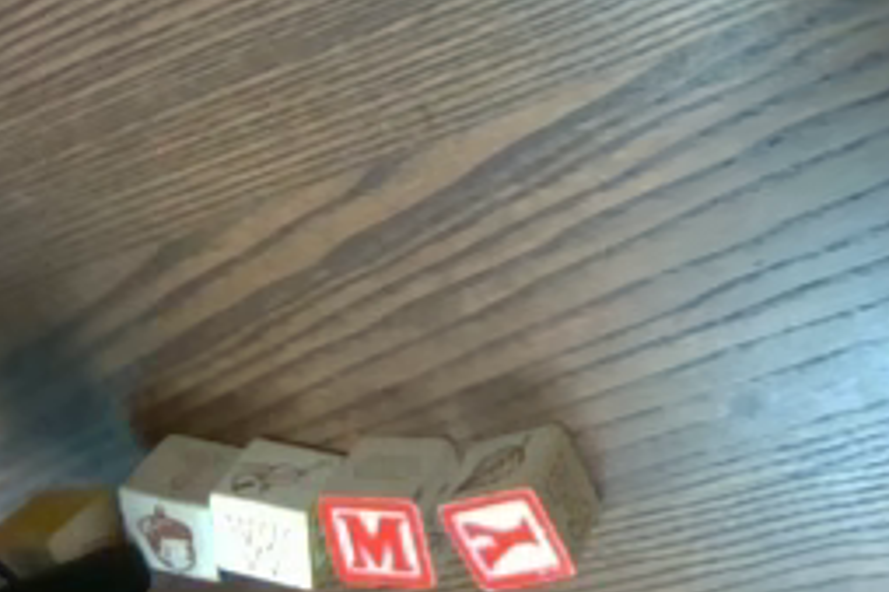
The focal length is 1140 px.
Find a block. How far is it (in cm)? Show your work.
Location: (516, 513)
Edges: (446, 530), (592, 494)
Apparent size = √((592 - 446)² + (530 - 494)²) = 150 px
Actual size ≈ 4.2 cm
Depth = focal length × actual size / apparent size = 1140 × 4.2 / 150 = 31.9 cm
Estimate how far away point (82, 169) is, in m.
0.321
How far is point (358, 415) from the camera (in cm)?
33.6
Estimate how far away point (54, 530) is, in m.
0.340
